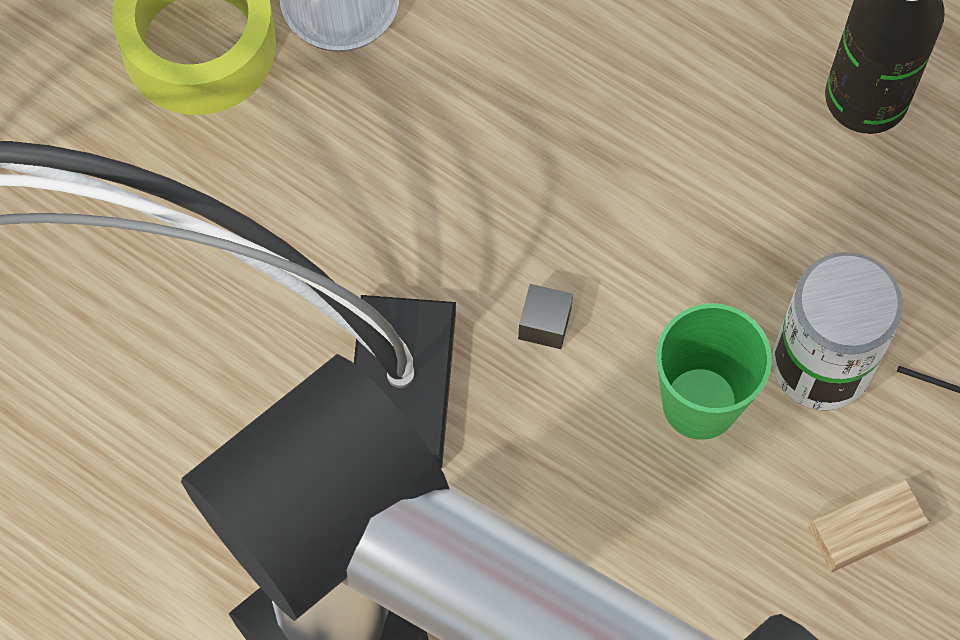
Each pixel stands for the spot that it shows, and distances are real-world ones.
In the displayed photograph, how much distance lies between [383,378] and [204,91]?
9.13 inches

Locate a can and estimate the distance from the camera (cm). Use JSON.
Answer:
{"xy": [836, 330], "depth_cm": 144.5}

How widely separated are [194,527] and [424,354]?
184 millimetres

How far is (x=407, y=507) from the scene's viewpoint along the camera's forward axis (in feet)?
3.415

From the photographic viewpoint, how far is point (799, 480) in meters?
1.540

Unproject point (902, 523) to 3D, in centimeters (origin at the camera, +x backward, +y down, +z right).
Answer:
(-150.8, 12.8, 26.6)

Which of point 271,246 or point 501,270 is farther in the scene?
point 501,270

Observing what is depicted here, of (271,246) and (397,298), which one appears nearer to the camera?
(271,246)

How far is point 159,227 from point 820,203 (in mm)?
487

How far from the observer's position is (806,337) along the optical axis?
1453 millimetres

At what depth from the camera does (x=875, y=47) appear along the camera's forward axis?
1.507 meters

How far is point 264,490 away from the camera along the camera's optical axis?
102.3cm

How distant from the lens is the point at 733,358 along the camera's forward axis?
1.528 meters

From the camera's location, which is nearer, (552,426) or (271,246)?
(271,246)

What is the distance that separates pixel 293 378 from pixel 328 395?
522 mm

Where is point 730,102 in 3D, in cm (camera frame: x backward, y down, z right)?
(-162.9, -14.8, 17.1)

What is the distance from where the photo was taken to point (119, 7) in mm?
1598

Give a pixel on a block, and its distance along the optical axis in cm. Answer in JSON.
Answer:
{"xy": [868, 525], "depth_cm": 150.7}

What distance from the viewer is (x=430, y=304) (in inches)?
61.08
